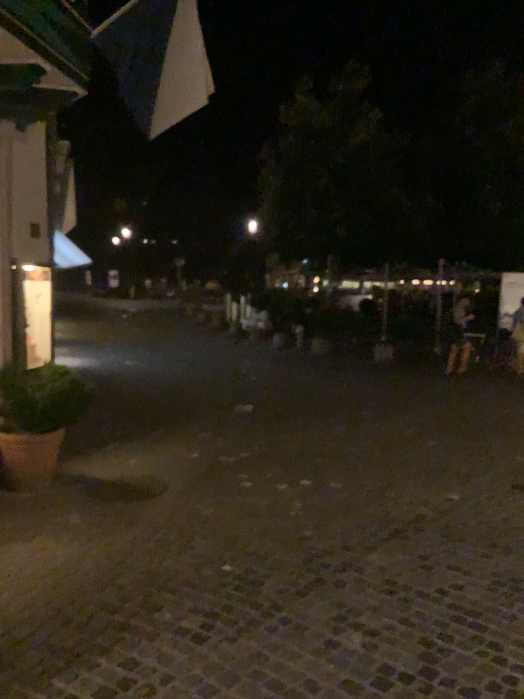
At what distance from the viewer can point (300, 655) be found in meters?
2.66

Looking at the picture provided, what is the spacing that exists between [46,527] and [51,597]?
3.32 ft

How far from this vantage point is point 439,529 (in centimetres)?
419

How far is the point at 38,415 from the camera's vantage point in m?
4.66

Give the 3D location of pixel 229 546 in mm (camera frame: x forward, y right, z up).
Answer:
(3807, -205, -1320)

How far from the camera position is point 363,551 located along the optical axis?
3.79 metres

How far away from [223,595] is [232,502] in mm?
1471

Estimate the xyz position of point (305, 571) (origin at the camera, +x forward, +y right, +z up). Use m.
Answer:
(3.49, 0.27, -1.36)

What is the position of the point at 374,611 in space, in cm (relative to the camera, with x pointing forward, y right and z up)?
(306, 59, -140)

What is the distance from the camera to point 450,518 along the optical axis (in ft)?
14.5

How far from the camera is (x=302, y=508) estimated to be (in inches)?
179

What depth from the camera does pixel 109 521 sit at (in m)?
4.19

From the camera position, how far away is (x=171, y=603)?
10.1ft

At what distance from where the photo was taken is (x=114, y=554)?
3656mm
